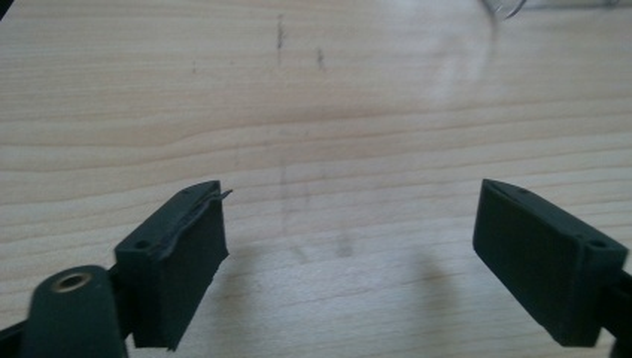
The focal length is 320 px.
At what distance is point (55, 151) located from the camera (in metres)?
0.132

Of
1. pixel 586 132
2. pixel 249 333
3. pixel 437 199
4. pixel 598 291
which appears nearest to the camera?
pixel 598 291

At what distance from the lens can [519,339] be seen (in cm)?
10.4

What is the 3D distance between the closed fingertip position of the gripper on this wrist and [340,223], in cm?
1.4

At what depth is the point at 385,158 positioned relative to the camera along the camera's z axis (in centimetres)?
13.7

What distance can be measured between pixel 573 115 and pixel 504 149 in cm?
4.6

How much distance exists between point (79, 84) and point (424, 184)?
6.44 inches

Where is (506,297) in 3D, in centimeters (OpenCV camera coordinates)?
(6.6, 4.1, 11.0)

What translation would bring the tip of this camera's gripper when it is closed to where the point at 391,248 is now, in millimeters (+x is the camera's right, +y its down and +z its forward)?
(17, 19, 5)

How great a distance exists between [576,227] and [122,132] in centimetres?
15.8

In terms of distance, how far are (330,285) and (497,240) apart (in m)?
0.053

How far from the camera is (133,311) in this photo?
0.062 m

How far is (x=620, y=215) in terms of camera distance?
128 millimetres

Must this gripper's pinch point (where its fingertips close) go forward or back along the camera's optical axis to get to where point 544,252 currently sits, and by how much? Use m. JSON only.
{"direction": "back", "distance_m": 0.043}

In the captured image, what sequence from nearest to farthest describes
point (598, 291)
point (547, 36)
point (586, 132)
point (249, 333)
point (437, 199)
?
point (598, 291) < point (249, 333) < point (437, 199) < point (586, 132) < point (547, 36)

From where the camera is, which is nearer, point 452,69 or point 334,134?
point 334,134

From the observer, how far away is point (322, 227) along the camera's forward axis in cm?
12.0

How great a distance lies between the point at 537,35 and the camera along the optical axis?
0.611ft

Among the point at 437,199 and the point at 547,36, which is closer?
the point at 437,199

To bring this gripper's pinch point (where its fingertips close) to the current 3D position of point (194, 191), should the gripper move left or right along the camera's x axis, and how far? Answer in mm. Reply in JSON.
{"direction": "left", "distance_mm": 42}

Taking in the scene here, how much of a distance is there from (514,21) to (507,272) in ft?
0.576

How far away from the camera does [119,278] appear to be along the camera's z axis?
62mm

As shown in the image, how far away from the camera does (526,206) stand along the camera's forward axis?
0.076 m

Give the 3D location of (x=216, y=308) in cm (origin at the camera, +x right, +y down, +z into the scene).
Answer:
(-3.2, 4.2, 10.4)

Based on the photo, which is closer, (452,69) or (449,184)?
(449,184)

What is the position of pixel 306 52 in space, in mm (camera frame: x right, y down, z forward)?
(-4, -66, 170)

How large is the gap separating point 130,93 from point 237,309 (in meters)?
0.112
